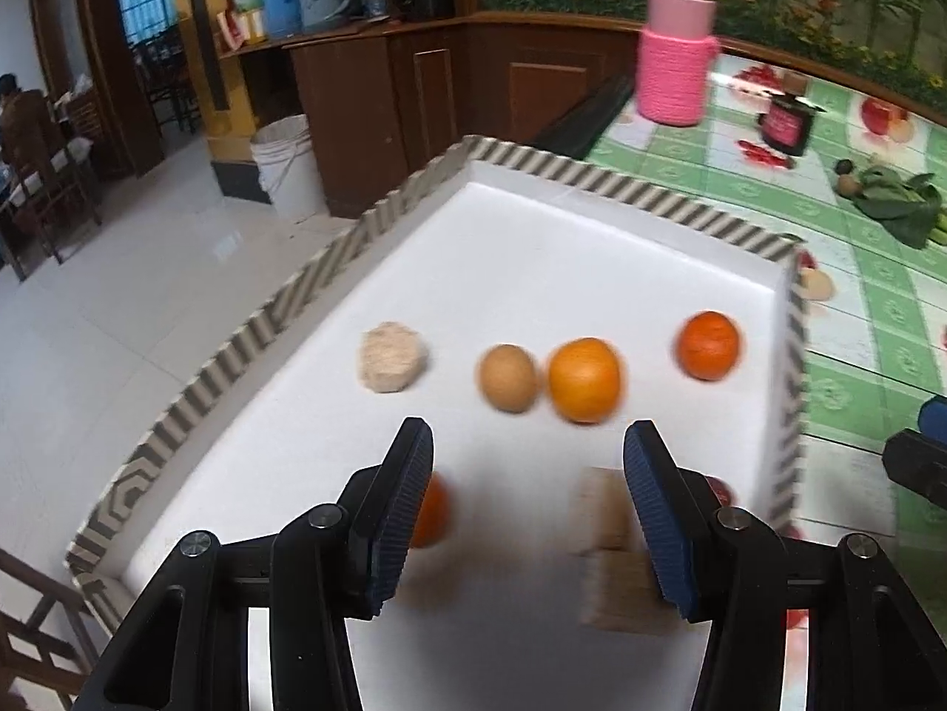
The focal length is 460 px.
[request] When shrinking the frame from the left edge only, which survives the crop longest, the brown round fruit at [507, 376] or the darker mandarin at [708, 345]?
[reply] the darker mandarin
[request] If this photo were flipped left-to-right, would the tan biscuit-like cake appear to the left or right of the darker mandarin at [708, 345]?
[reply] right
